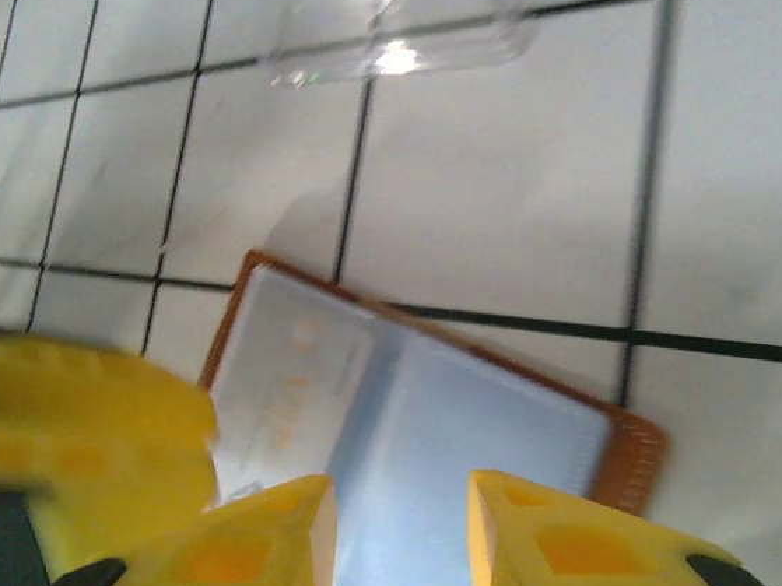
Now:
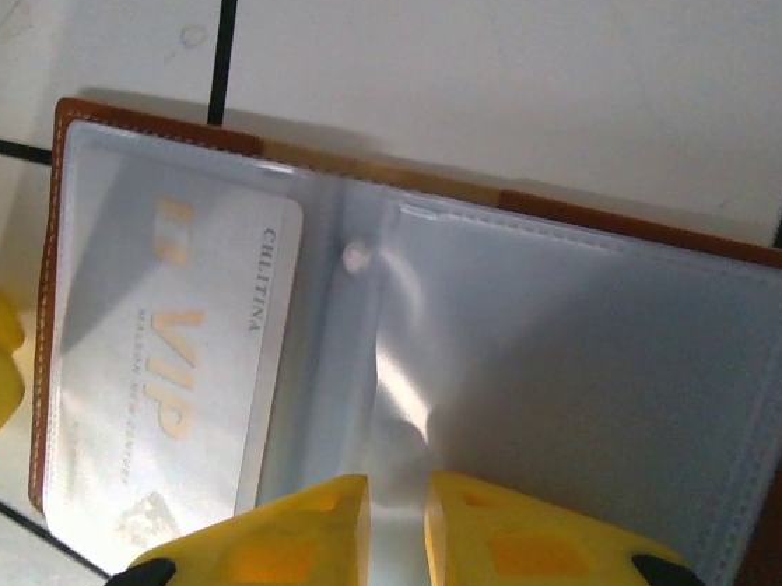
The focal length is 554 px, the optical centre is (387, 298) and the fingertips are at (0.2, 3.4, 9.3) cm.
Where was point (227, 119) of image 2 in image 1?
[343, 277]
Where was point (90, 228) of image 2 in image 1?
[257, 325]
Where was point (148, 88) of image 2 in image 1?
[300, 255]
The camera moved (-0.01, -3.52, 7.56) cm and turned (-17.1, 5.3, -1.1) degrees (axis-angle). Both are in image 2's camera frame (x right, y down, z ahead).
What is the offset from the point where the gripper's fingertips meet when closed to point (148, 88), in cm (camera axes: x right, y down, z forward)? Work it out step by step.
In image 1: (300, 255)
Lens distortion: small
Corrected for the turn = (300, 255) rotated by (17.1, -5.3, 1.1) degrees = (240, 74)
Parallax in x = 240 - 148 = 92 px
Pixels from centre = 240 - 387 = -147 px
Depth = (focal length * move right - pixels from centre * move ahead) / parallax = (554 * (-0.01) - (-147) * 7.56) / 92 = (-5.54 - (-1111.32)) / 92 = 1105.78 / 92 = 12.0 cm
Right of the camera = (x - centre x) * depth / focal length = (148 - 387) * 12.0 / 554 = -5.2 cm
Down from the camera = (y - centre y) * depth / focal length = (88 - 298) * 12.0 / 554 = -4.5 cm
Offset = (right, down, depth) - fingertips = (-5.2, -4.5, 12.0) - (0.2, 3.4, 9.3) = (-5.4, -7.9, 2.7) cm
Is that point where the fingertips would close? no
